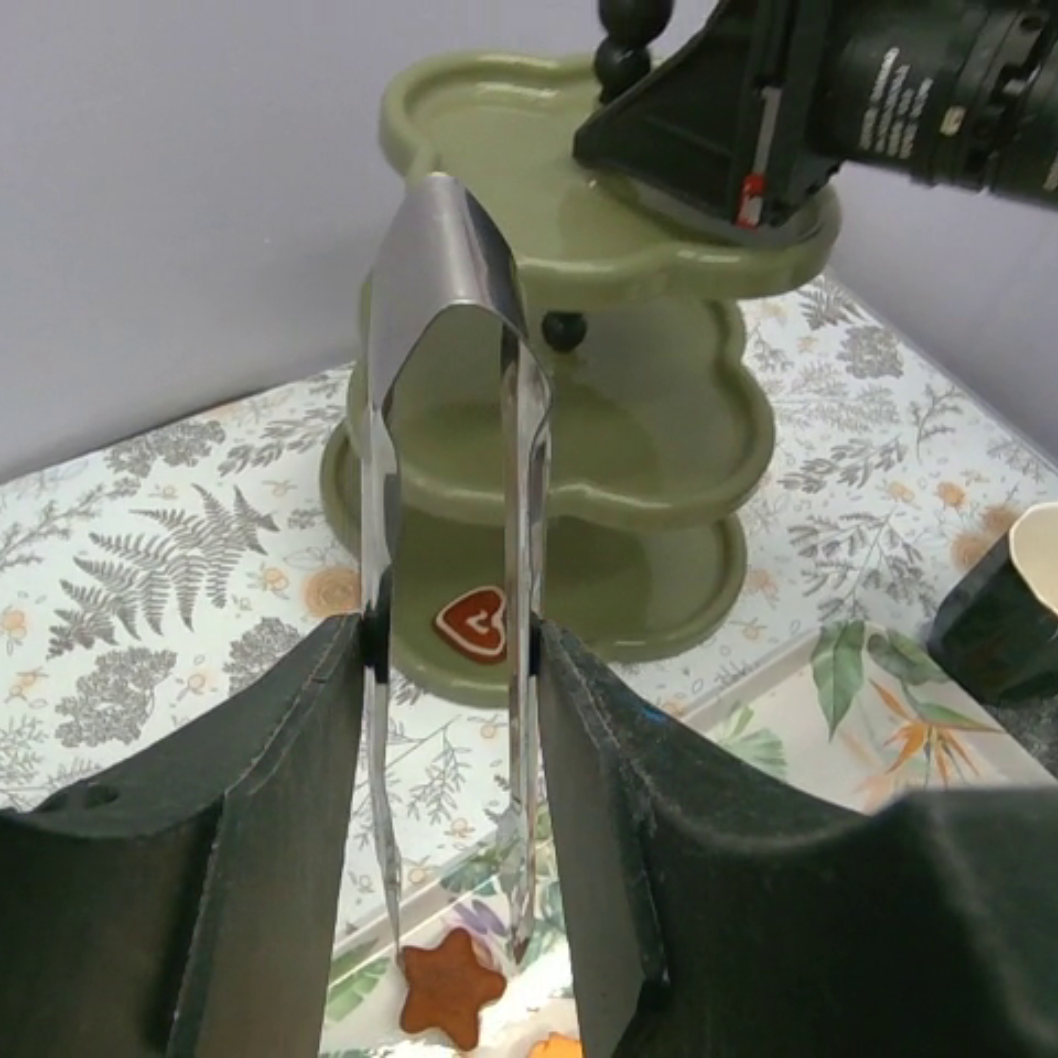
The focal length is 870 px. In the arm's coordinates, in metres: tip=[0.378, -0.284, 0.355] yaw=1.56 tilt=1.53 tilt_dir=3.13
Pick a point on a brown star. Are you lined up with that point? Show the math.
Brown star: pixel (448, 981)
Spot straight below the gripper: (411, 986)
Error right in the image ≈ 0.017 m
Error up in the image ≈ 0.002 m
Image right, in the arm's axes = (cos(yaw), sin(yaw)) = (cos(1.56), sin(1.56)) = (0.011, 1.000)
Image up, in the arm's axes = (-sin(yaw), cos(yaw)) = (-1.000, 0.011)
Move = error right * image right + error up * image up = 0.017 * (0.011, 1.000) + 0.002 * (-1.000, 0.011) = (-0.002, 0.017) m
Target = tip + move = (0.378, -0.284) + (-0.002, 0.017) = (0.376, -0.267) m
Distance to move = sqrt((-0.002)^2 + 0.017^2) = 0.017 m
Lined up (within 0.02 m)? 0.017 < 0.02, so yes
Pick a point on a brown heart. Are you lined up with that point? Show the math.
Brown heart: pixel (468, 622)
Spot straight below the gripper: (411, 986)
Error right in the image ≈ 0.026 m
Error up in the image ≈ 0.198 m
Image right, in the arm's axes = (cos(yaw), sin(yaw)) = (cos(1.56), sin(1.56)) = (0.011, 1.000)
Image up, in the arm's axes = (-sin(yaw), cos(yaw)) = (-1.000, 0.011)
Move = error right * image right + error up * image up = 0.026 * (0.011, 1.000) + 0.198 * (-1.000, 0.011) = (-0.198, 0.028) m
Target = tip + move = (0.378, -0.284) + (-0.198, 0.028) = (0.180, -0.256) m
Distance to move = sqrt((-0.198)^2 + 0.028^2) = 0.200 m
Lined up (within 0.02 m)? 0.200 >= 0.02, so no
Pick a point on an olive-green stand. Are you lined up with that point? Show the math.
Olive-green stand: pixel (664, 428)
Spot straight below the gripper: (411, 986)
Error right in the image ≈ 0.115 m
Error up in the image ≈ 0.236 m
Image right, in the arm's axes = (cos(yaw), sin(yaw)) = (cos(1.56), sin(1.56)) = (0.011, 1.000)
Image up, in the arm's axes = (-sin(yaw), cos(yaw)) = (-1.000, 0.011)
Move = error right * image right + error up * image up = 0.115 * (0.011, 1.000) + 0.236 * (-1.000, 0.011) = (-0.235, 0.118) m
Target = tip + move = (0.378, -0.284) + (-0.235, 0.118) = (0.143, -0.166) m
Distance to move = sqrt((-0.235)^2 + 0.118^2) = 0.263 m
Lined up (within 0.02 m)? 0.263 >= 0.02, so no
